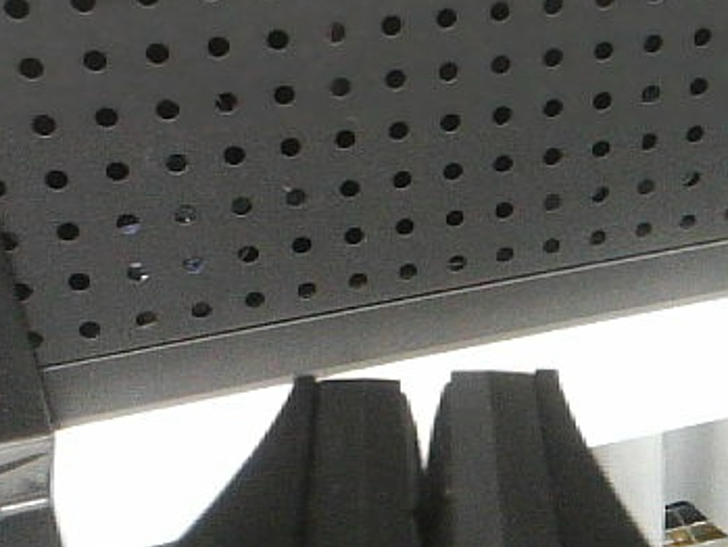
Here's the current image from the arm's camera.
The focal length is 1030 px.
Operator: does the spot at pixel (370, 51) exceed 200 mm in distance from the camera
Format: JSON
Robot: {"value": true}
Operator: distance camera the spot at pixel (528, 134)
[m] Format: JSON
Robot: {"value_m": 0.306}
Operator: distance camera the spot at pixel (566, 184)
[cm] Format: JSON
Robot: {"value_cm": 31.6}
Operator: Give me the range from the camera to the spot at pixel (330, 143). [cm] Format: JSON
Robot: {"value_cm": 29.5}
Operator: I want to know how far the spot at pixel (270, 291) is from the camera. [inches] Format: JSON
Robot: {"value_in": 12.4}
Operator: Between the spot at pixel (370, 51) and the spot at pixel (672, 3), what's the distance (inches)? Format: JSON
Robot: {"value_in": 3.6}
